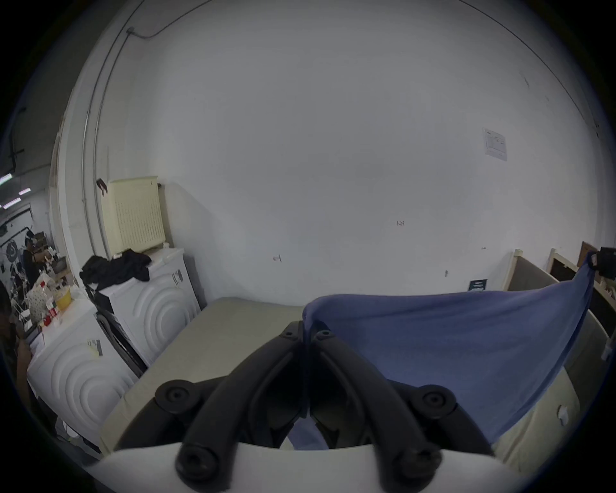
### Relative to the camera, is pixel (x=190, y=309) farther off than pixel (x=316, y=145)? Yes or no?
Yes

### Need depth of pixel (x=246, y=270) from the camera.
About 1.040 m

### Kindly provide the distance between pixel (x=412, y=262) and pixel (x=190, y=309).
About 1.359 m

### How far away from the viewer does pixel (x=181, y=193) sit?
About 0.950 m

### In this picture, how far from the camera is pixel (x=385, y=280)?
About 0.920 m

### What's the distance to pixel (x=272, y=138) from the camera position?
About 0.776 m

